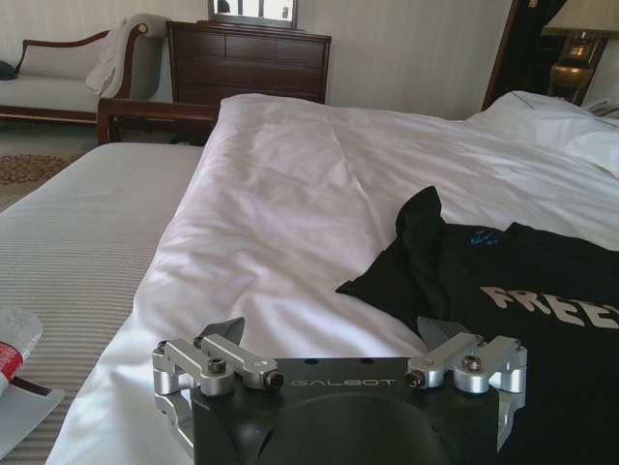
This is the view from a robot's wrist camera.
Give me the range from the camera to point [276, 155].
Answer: 883 millimeters
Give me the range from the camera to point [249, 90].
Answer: 2881 millimeters
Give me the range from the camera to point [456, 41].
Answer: 3304 millimeters
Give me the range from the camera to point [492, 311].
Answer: 411 millimeters
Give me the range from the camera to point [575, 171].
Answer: 938 millimeters
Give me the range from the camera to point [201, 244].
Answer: 491 millimeters
